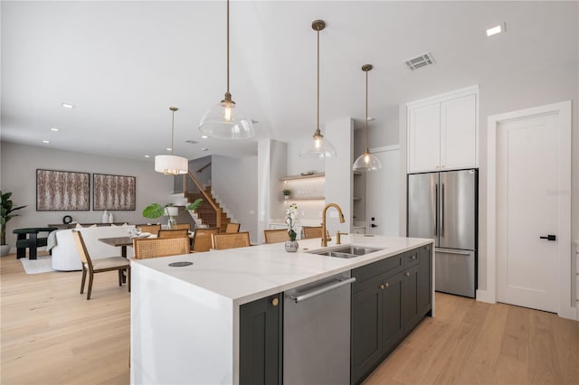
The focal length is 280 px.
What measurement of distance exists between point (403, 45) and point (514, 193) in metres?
2.42

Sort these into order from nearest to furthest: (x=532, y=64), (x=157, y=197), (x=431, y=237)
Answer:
(x=532, y=64) < (x=431, y=237) < (x=157, y=197)

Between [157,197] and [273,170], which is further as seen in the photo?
[157,197]

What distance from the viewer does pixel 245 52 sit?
3139 mm

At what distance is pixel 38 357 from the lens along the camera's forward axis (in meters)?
2.36

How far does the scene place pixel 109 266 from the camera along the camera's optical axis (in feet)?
13.3

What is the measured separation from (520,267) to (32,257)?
30.8 feet

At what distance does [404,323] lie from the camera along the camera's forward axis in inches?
101

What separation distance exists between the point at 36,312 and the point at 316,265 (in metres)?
3.64

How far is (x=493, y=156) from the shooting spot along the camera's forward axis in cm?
371

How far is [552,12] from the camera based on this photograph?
8.05 ft

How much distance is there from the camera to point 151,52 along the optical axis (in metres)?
3.13

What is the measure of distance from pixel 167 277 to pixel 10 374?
182 cm

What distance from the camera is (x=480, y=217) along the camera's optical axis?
3.81m

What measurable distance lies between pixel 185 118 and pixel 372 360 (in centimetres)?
506

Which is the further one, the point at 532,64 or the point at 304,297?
the point at 532,64

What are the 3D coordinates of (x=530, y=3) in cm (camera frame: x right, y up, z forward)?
(201, 158, 235)

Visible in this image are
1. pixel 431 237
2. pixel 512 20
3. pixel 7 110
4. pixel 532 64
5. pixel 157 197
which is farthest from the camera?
pixel 157 197

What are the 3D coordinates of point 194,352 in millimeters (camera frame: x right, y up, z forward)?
(-435, -734, 1297)

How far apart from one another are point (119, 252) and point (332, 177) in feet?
15.7

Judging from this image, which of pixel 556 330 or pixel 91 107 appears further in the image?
pixel 91 107

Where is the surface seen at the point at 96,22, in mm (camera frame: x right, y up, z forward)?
(-1786, 1577, 2609)

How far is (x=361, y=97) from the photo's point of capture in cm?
431
